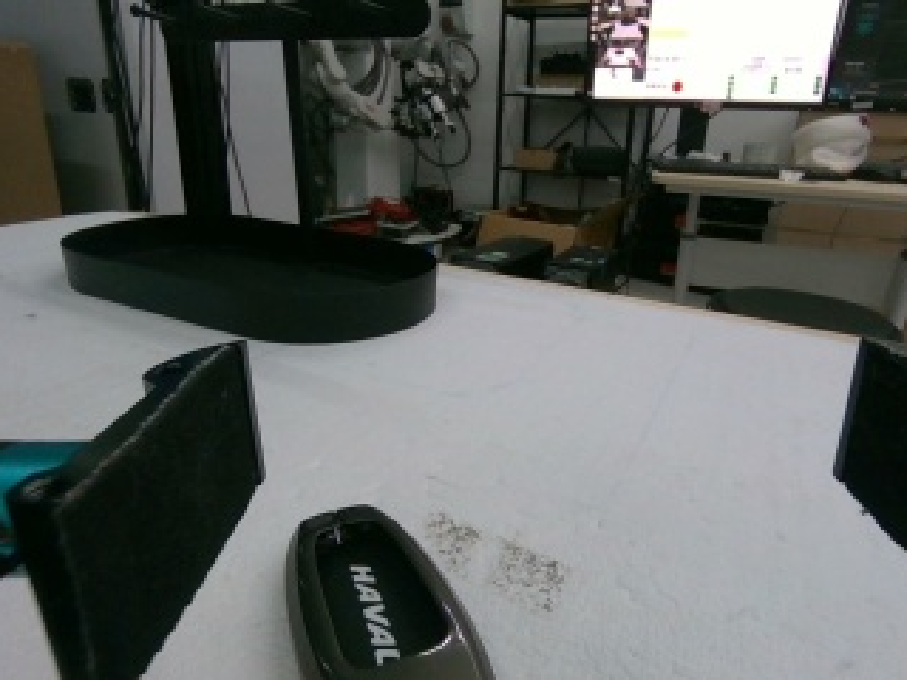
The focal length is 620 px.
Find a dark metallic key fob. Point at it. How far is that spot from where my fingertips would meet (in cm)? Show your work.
Where the fingertips would meet: pixel (530, 375), depth ≈ 11.2 cm
Dark metallic key fob: pixel (378, 619), depth ≈ 15.1 cm
Forward = object depth − fingertip depth = 15.1 − 11.2 = 3.9 cm
Right of the fingertips ≈ -3.4 cm
Down from the fingertips ≈ 6.3 cm
Total distance = √(forward² + right² + down²) = √(3.9² + (-3.4)² + 6.3²) = 8.2 cm
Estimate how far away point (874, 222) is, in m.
2.04
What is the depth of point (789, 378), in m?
0.33
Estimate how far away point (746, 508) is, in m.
0.22
